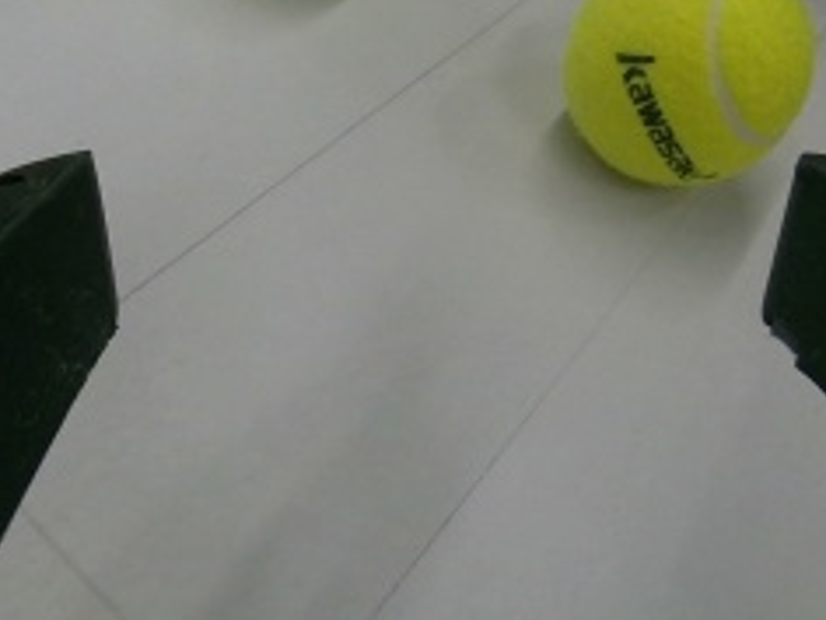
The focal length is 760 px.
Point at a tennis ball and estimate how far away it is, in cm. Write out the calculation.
Location: (687, 68)
Endpoints: (565, 64), (810, 64)
Apparent size = 810 − 565 = 245 px
True size ≈ 6.1 cm
Depth = focal length × true size ÷ apparent size = 760 × 6.1 ÷ 245 = 18.9 cm
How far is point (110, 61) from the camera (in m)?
0.232
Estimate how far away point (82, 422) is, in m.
0.165
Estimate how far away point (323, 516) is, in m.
0.160
